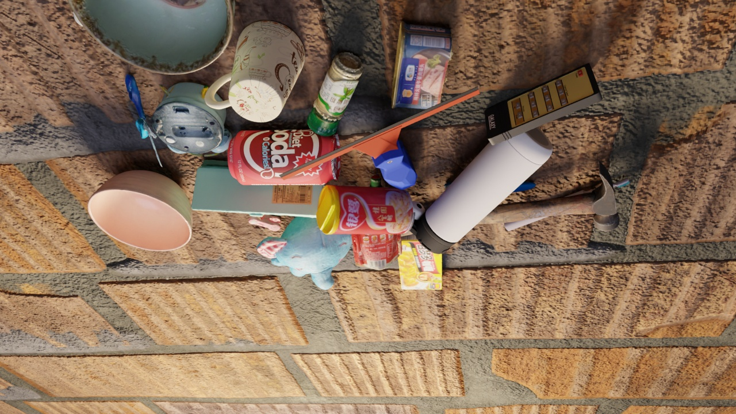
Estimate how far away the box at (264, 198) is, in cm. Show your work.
Edge pixels: (194, 184), (319, 196)
Physical size parallel to the image plane ≈ 18.3 cm
Size in pixels = √((319 − 194)² + (196 − 184)²) = 126 px
Focal length ≈ 530 px
Depth = focal length × physical size ÷ size in pixels = 530 × 18.3 ÷ 126 = 77.0 cm
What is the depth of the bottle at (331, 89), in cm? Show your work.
Edge pixels: (353, 53), (317, 134)
Physical size parallel to the image plane ≈ 10.9 cm
Size in pixels = √((353 − 317)² + (134 − 53)²) = 89 px
Depth = focal length × physical size ÷ size in pixels = 530 × 10.9 ÷ 89 = 64.9 cm
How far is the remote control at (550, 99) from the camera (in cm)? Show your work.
Edge pixels: (486, 129), (596, 81)
Physical size parallel to the image plane ≈ 14.4 cm
Size in pixels = √((596 − 486)² + (129 − 81)²) = 120 px
Depth = focal length × physical size ÷ size in pixels = 530 × 14.4 ÷ 120 = 63.6 cm
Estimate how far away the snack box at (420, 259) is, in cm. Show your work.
Edge pixels: (412, 235), (412, 289)
Physical size parallel to the image plane ≈ 9.5 cm
Size in pixels = 289 − 235 = 54 px
Depth = focal length × physical size ÷ size in pixels = 530 × 9.5 ÷ 54 = 93.2 cm
